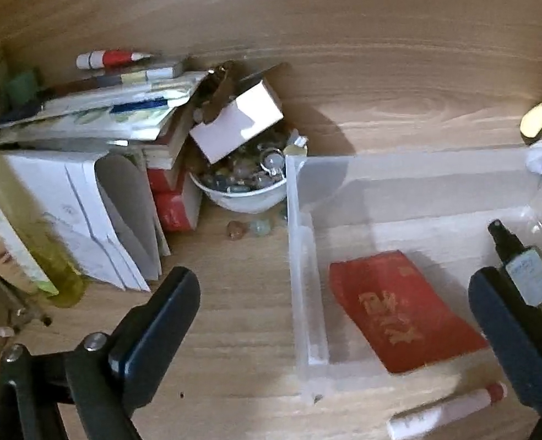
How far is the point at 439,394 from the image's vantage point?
18.7 cm

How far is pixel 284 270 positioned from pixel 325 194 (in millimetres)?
71

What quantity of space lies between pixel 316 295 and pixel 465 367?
12.2 centimetres

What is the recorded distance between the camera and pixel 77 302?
0.268 meters

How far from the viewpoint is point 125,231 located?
0.743ft

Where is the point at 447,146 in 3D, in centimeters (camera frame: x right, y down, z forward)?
(20.8, -8.4, 35.5)

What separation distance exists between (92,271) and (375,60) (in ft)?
1.071

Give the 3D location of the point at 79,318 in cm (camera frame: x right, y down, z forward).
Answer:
(-17.3, 9.0, 25.7)

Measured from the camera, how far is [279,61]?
29.2 cm

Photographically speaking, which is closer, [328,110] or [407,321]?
[407,321]

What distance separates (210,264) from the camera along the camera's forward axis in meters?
0.289

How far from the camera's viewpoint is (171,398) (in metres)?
0.210

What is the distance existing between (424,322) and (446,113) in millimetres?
264

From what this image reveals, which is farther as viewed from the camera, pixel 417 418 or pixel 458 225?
pixel 458 225

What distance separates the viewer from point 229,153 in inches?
11.17

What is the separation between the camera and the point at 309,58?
289 millimetres

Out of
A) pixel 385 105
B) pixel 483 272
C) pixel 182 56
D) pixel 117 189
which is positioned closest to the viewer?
pixel 483 272

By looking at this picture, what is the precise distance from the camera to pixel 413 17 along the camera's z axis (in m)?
0.252

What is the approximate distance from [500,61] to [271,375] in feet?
1.227

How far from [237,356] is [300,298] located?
9.3 cm

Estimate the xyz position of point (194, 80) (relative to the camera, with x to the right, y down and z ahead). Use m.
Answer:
(-0.061, -0.102, 0.236)

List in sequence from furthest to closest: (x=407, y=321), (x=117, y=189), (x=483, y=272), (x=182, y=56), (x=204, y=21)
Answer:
(x=182, y=56)
(x=204, y=21)
(x=117, y=189)
(x=407, y=321)
(x=483, y=272)

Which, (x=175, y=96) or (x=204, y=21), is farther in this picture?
(x=204, y=21)
